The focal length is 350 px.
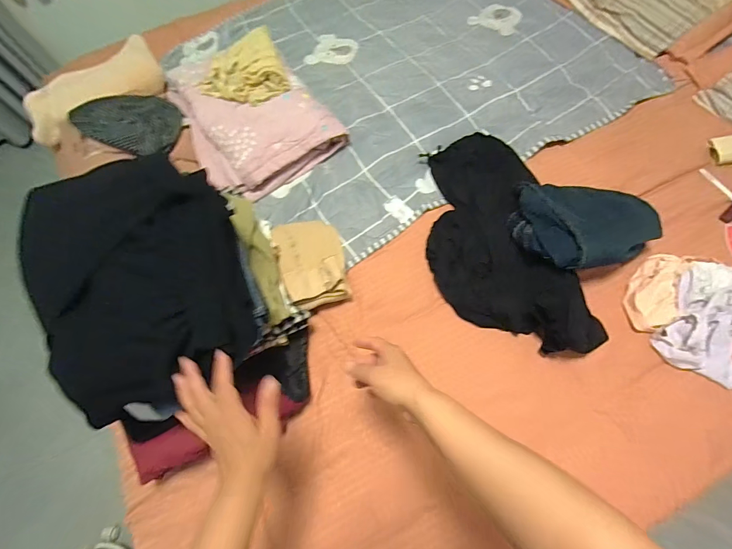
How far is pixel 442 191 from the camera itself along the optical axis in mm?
885

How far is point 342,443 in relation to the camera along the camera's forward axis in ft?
2.26

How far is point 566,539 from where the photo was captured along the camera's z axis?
25.4 centimetres

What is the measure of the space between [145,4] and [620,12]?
1939mm

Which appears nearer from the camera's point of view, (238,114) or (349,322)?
(349,322)

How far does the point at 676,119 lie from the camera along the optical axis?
0.96m

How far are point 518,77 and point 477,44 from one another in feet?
0.66

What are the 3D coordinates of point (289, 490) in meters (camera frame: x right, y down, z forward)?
(-0.143, 0.407, 0.662)

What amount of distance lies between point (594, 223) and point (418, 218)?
0.36 metres

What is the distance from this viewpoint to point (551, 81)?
1.02m

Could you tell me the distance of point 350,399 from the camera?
71.9cm

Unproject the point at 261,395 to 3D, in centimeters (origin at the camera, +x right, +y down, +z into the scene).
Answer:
(-12.3, 14.2, 41.4)

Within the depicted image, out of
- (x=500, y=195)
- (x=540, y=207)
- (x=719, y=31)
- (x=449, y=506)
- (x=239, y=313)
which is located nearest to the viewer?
(x=239, y=313)

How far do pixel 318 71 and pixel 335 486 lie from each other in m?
1.12

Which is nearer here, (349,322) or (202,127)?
(349,322)

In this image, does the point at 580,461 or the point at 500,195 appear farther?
the point at 500,195

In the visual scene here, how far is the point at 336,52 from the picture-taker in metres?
1.13

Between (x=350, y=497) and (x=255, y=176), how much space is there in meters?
0.72

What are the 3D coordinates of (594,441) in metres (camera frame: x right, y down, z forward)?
(0.431, 0.315, 0.663)

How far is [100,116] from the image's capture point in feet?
2.62

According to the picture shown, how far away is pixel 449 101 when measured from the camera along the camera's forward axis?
1004 millimetres

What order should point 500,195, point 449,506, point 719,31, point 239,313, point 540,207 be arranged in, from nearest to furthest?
point 239,313
point 449,506
point 540,207
point 500,195
point 719,31

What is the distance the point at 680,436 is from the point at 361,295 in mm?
667
